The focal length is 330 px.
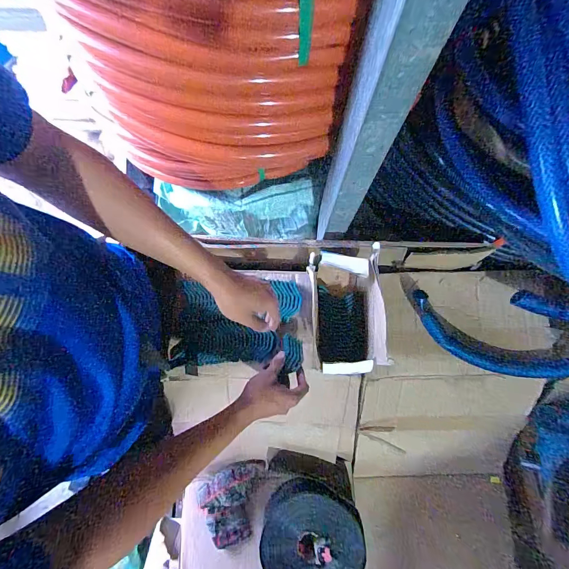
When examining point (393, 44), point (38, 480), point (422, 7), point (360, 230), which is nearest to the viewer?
point (422, 7)

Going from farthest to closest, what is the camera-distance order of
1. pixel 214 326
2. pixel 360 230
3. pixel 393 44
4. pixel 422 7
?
pixel 360 230, pixel 214 326, pixel 393 44, pixel 422 7

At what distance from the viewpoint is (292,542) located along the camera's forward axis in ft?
2.337

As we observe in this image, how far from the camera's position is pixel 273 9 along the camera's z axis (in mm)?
287

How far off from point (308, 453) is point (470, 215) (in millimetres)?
623

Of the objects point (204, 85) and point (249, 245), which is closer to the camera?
point (204, 85)

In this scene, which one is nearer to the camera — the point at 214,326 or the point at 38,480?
the point at 38,480

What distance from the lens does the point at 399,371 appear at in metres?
0.645

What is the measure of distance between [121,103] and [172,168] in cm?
20.2

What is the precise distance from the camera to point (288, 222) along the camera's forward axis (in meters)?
0.722

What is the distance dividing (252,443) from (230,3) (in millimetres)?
771

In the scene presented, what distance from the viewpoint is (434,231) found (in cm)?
66.2

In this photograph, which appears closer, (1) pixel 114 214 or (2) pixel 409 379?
(1) pixel 114 214

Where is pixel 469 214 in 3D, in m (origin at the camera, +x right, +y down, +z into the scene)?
(0.334, -0.126, 0.593)

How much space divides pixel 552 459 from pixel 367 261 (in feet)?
2.222

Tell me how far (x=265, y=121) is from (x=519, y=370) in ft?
2.051

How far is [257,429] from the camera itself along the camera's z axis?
0.732 meters

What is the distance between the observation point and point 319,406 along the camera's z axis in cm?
69.3

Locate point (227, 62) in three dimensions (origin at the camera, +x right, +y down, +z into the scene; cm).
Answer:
(-5.9, -23.2, 34.2)

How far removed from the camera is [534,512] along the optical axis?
0.770m

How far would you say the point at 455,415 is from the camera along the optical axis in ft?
2.347

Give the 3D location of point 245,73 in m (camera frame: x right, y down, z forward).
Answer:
(-0.043, -0.228, 0.355)

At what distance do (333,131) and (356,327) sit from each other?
0.333 m
